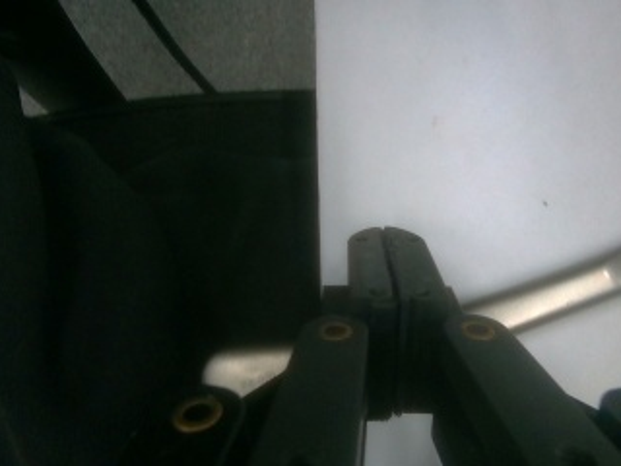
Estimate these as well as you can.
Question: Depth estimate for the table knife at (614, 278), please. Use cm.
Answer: Somewhere near 10.1 cm.

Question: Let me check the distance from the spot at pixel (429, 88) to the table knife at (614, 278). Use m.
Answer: 0.072 m or so.

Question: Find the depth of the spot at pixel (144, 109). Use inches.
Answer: Close to 9.4 in.

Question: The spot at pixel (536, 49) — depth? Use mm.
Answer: Close to 119 mm.

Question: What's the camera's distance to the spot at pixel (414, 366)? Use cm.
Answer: The camera is 7.6 cm from the spot at pixel (414, 366).

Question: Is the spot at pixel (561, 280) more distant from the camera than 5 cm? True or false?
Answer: True.

